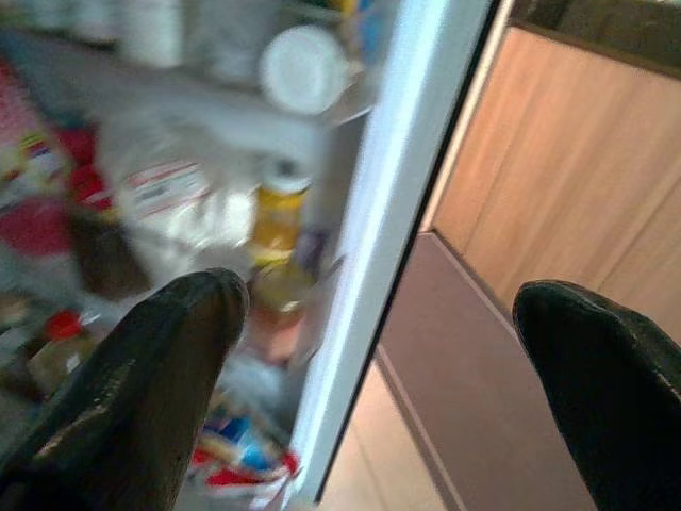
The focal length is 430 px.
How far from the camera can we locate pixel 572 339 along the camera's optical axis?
0.081m

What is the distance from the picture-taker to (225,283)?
3.61 inches

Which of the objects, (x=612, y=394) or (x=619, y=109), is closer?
(x=612, y=394)

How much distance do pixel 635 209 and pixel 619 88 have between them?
0.274 meters

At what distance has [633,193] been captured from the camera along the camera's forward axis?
3.160 ft

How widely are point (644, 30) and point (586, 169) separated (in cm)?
30.6

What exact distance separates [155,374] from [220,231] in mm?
334

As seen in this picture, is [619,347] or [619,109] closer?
[619,347]

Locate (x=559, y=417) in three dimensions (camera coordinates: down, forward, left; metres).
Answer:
(0.033, 0.085, -0.043)

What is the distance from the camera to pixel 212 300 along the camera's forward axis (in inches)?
3.32

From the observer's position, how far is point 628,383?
67 mm

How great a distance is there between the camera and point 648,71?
0.913m

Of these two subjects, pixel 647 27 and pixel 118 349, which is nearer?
pixel 118 349

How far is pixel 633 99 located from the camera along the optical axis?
94.6 cm

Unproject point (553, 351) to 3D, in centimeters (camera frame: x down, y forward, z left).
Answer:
(2.0, 8.7, -4.3)

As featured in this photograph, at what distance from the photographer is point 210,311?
0.083m

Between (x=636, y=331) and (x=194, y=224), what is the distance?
0.368m

